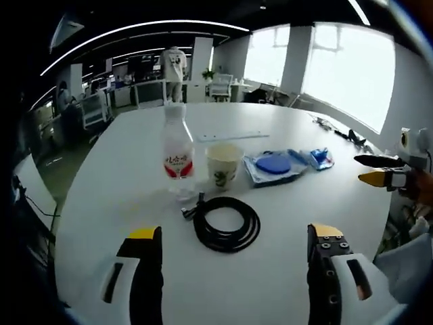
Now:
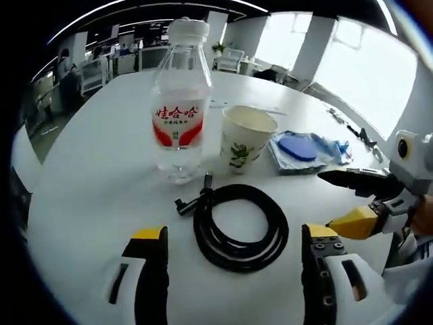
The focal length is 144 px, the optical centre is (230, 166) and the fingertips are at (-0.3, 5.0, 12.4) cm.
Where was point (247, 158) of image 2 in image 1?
[227, 178]
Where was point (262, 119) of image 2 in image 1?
[231, 152]
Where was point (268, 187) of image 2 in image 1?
[247, 196]
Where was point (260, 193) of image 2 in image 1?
[238, 202]
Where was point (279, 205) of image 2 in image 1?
[253, 208]
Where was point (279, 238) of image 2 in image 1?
[253, 228]
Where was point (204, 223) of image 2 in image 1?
[200, 222]
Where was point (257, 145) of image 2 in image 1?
[230, 169]
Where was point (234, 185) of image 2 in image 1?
[219, 197]
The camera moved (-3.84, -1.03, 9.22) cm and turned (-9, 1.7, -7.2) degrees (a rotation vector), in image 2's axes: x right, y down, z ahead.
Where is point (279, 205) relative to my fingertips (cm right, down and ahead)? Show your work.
Match in image 1: (253, 208)
Lens distortion: small
With the camera's turn undone = (253, 208) rotated by (9, -1.7, 7.2) degrees = (244, 186)
Shift in x = 244 - 279 = -35 px
Pixels from centre = 244 - 230 = 14 px
Depth = (focal length * move right - pixels from centre * move ahead) / shift = (144 * (-3.84) - 14 * 9.22) / (-35) = (-552.96 - 129.08) / (-35) = -682.04 / (-35) = 19.5 cm
Right of the camera ~ 7.2 cm
Down from the camera ~ 5.6 cm
From the fingertips = (right, down, depth) - fingertips = (7.2, 5.6, 19.5) - (-0.3, 5.0, 12.4) = (7.5, 0.6, 7.1) cm
If I closed now, would that point be between the fingertips? no
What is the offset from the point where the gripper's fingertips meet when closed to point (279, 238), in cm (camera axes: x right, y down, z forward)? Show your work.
Match in image 1: (253, 228)
Lens distortion: too large to triangulate
Estimated depth ~ 14.8 cm
Right of the camera ~ 5.8 cm
Down from the camera ~ 8.5 cm
From the fingertips = (right, down, depth) - fingertips = (5.8, 8.5, 14.8) - (-0.3, 5.0, 12.4) = (6.1, 3.5, 2.4) cm
If I closed now, would that point be between the fingertips? no
